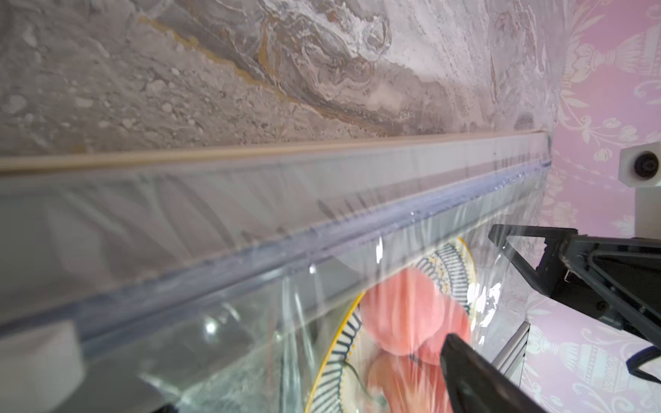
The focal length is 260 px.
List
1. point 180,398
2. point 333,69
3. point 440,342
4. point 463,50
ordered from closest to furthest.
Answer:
point 180,398
point 333,69
point 440,342
point 463,50

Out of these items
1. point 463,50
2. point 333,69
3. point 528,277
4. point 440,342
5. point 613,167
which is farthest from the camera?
point 613,167

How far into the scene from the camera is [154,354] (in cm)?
9.0

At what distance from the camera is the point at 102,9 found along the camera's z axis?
80mm

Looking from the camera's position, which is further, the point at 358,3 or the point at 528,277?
the point at 528,277

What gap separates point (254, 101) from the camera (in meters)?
0.119

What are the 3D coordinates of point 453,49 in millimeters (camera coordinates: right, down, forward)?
(105, -127, 227)

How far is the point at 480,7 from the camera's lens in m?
0.248

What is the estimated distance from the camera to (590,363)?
56.7 centimetres

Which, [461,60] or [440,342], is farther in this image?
[461,60]

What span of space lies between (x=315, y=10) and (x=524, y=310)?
0.661m

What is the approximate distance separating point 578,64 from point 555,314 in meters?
0.486

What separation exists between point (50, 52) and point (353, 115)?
13.4cm

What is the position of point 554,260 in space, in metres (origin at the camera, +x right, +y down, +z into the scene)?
(0.217, 0.049, 0.266)

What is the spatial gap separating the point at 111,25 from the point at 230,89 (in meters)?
0.042

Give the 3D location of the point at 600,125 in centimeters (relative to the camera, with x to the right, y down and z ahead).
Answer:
(51.0, -14.5, 52.0)

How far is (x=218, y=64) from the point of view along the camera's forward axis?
0.106 m

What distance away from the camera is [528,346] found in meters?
0.644

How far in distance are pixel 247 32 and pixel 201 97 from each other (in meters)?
0.036

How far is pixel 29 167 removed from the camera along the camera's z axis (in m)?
0.074

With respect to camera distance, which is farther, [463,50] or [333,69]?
[463,50]

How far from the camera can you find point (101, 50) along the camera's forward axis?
0.081 meters

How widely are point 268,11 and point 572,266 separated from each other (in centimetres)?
23.3
